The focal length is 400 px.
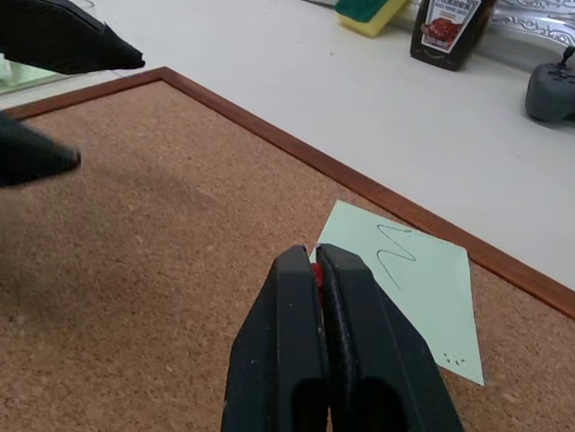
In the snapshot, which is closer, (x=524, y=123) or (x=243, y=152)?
(x=243, y=152)

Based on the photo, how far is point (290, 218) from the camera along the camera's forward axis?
222 mm

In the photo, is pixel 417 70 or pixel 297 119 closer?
pixel 297 119

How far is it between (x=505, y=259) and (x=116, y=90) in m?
0.300

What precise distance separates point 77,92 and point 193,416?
27.0 cm

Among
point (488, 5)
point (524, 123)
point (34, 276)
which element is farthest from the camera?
point (488, 5)

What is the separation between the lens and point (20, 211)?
0.655 ft

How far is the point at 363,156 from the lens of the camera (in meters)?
0.293

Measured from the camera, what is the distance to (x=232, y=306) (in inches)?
6.79

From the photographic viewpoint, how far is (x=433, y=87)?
1.345 ft

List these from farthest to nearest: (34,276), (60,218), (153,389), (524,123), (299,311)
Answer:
(524,123), (60,218), (34,276), (153,389), (299,311)

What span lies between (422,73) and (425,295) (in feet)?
1.087

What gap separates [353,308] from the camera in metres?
0.071

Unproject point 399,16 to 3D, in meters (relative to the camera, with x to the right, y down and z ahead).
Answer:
(0.147, -0.263, 0.524)

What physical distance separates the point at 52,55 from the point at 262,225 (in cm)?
12.4

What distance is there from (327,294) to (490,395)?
118 mm

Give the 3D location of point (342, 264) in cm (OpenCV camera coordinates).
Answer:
(1.2, 1.0, 8.4)

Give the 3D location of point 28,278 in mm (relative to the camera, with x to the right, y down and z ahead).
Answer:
(-116, 28, 170)

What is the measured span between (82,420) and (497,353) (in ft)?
0.549

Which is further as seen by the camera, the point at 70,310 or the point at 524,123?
the point at 524,123

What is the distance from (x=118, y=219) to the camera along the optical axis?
0.670 ft

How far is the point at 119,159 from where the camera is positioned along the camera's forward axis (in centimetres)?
24.4

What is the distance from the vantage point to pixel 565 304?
195 millimetres
